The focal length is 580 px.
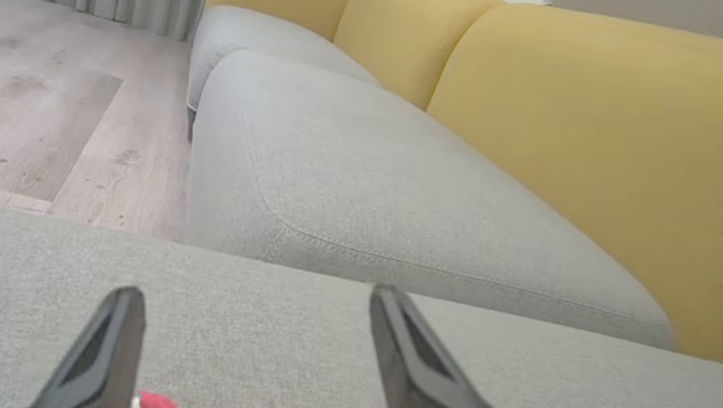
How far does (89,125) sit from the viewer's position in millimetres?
1576

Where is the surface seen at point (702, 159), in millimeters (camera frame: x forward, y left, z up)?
(870, -452, 57)

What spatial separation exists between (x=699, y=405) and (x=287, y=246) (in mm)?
352

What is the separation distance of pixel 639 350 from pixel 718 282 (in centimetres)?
34.9

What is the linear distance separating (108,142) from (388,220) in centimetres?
114.5

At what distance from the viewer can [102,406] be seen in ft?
0.238

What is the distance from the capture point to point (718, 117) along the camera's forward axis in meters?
0.875

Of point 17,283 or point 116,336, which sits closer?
point 116,336

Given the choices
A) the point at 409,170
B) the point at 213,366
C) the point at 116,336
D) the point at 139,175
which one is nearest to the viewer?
the point at 116,336

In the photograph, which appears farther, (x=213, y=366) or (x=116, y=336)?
(x=213, y=366)

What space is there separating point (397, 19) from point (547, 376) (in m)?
1.878

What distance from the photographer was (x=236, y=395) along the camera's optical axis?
24.0 cm

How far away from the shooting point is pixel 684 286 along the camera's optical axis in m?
0.822

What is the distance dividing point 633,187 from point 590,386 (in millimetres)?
642

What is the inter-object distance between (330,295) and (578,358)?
18.3 centimetres

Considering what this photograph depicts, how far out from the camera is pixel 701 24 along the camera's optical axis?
53.47 inches

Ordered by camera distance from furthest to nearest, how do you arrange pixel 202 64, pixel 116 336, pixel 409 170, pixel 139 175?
pixel 202 64 → pixel 139 175 → pixel 409 170 → pixel 116 336

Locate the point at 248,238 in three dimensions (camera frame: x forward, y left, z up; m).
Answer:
(0.595, 0.118, -0.035)

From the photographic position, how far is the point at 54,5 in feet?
10.148

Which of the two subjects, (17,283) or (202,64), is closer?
(17,283)

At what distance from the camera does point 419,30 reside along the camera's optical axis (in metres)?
1.884

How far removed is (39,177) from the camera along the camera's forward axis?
3.825 feet

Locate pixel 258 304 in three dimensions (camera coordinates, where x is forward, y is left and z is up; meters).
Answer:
(0.328, 0.060, -0.058)
